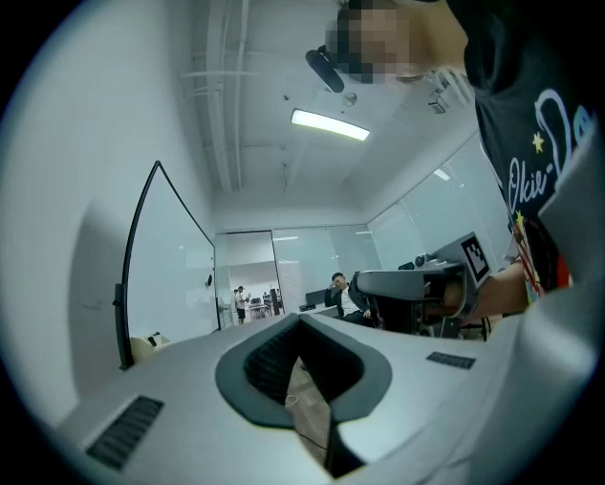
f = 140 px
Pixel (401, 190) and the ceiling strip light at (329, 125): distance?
Around 7.2ft.
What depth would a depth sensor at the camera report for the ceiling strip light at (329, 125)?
Around 5.0ft.
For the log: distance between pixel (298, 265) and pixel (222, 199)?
Around 7.0ft.
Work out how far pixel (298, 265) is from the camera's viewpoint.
Around 9.0ft.
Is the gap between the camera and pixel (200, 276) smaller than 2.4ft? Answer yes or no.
No.
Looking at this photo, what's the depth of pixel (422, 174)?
Around 7.3ft.
